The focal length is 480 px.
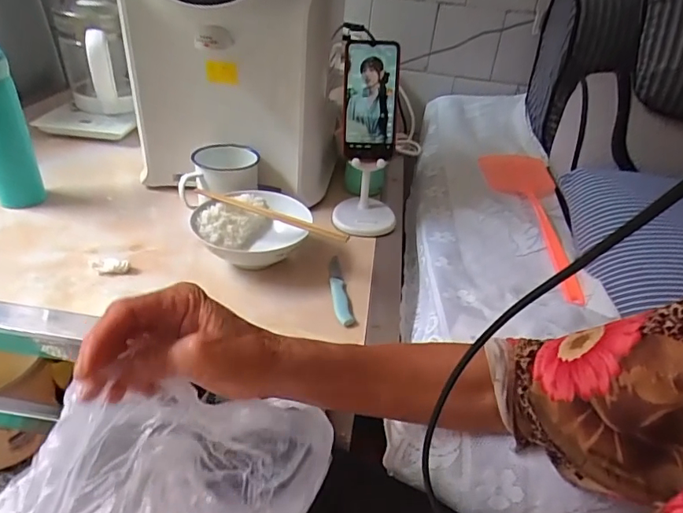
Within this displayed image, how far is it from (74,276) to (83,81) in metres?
0.54

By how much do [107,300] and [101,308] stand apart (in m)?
0.01

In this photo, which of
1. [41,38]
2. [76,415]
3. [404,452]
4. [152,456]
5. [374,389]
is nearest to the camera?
[76,415]

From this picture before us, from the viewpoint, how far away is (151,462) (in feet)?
1.05

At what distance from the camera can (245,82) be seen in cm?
72.5

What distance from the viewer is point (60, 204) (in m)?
0.73

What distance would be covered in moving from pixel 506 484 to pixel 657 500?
118 millimetres

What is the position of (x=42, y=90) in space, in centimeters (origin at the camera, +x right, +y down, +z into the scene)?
(-73.4, -40.6, 117.2)

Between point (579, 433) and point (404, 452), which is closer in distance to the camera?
point (579, 433)

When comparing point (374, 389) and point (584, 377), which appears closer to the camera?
point (584, 377)

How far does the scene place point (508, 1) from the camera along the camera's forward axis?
3.414ft

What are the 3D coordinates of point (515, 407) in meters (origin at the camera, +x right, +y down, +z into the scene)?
(0.142, 0.123, 0.390)

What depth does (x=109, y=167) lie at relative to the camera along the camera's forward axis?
2.749 ft

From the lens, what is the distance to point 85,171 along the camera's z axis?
823 millimetres

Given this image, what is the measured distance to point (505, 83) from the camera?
44.56 inches

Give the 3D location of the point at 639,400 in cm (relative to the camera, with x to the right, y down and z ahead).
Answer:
(18.4, 8.9, 29.6)

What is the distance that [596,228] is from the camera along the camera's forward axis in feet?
2.44

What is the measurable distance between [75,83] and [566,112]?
3.167ft

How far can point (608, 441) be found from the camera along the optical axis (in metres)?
0.32

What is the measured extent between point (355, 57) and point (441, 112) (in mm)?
511

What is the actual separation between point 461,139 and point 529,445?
750mm

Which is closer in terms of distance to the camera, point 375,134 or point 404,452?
point 404,452

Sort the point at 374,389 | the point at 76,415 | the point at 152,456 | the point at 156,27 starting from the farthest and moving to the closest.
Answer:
the point at 156,27
the point at 374,389
the point at 152,456
the point at 76,415
